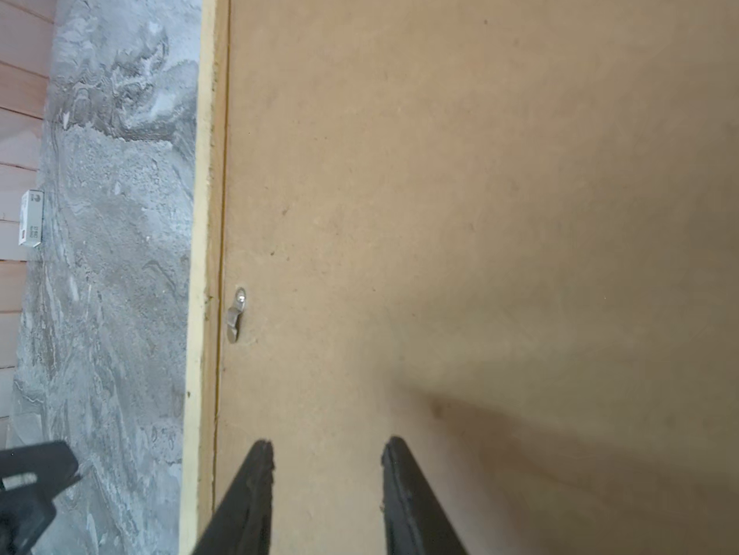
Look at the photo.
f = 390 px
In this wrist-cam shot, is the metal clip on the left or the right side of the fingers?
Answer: The metal clip is positioned to the gripper's left.
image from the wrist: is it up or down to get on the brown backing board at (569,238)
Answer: To face the brown backing board at (569,238) head-on, the arm should shift in its camera frame up.
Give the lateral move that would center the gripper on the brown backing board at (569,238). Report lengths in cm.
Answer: Lining my fingers up with the brown backing board at (569,238) takes a sideways move of 5.9 centimetres right.
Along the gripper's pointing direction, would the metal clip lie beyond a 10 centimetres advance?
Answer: No.
